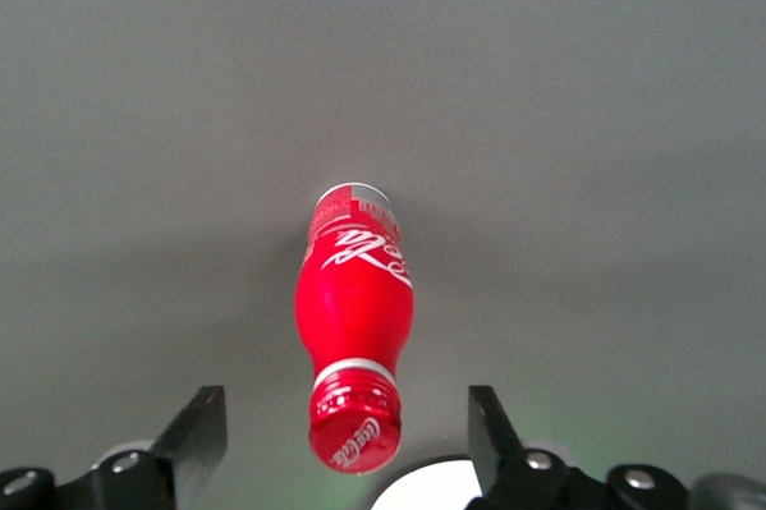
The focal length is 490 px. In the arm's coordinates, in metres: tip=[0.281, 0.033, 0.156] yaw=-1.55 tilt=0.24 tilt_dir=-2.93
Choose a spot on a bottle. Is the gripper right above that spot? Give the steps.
Bottle: pixel (356, 294)
Where the gripper would land: (340, 401)
Offset right in the picture ≈ 0.006 m
Offset up in the picture ≈ 0.019 m
Picture right, in the arm's axes = (cos(yaw), sin(yaw)) = (cos(-1.55), sin(-1.55)) = (0.021, -1.000)
Picture up, in the arm's axes = (-sin(yaw), cos(yaw)) = (1.000, 0.021)
Move = offset right × picture right + offset up × picture up = 0.006 × (0.021, -1.000) + 0.019 × (1.000, 0.021) = (0.019, -0.006) m
Goal = tip + move = (0.281, 0.033) + (0.019, -0.006) = (0.300, 0.027) m
Length of the move = √(0.019² + (-0.006)²) = 0.01992 m
Lined up (within 0.02 m)? 0.01992 < 0.02, so yes
